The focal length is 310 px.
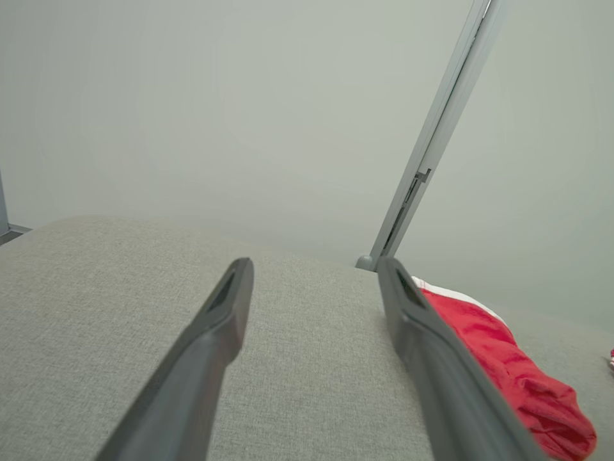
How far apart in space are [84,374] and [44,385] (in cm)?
2.4

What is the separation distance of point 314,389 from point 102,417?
0.497 ft

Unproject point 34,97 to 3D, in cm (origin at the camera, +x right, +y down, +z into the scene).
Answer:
(-60.8, -29.9, 71.9)

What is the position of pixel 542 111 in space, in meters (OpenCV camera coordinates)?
(0.528, -0.269, 0.673)

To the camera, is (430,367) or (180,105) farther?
(180,105)

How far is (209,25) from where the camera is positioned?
647 millimetres

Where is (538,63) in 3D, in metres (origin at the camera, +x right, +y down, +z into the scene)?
(0.492, -0.356, 0.638)

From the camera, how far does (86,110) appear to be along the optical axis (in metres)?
0.729

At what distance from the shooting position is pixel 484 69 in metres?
0.651

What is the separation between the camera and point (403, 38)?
637 mm

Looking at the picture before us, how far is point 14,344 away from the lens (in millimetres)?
235

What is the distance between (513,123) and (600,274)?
0.545 m

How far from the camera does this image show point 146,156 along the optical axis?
76.7 centimetres

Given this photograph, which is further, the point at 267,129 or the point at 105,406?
the point at 267,129

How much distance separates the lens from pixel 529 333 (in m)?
0.431

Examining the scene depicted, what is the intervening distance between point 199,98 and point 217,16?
0.532 feet

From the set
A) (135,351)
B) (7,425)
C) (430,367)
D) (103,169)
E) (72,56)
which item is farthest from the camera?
(103,169)

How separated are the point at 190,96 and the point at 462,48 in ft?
1.919

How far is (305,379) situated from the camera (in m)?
0.263

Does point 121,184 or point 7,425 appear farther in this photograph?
point 121,184

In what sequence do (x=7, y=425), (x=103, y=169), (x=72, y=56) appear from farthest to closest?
(x=103, y=169)
(x=72, y=56)
(x=7, y=425)

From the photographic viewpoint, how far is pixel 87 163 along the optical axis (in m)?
0.781

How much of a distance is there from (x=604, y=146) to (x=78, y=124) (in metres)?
1.233
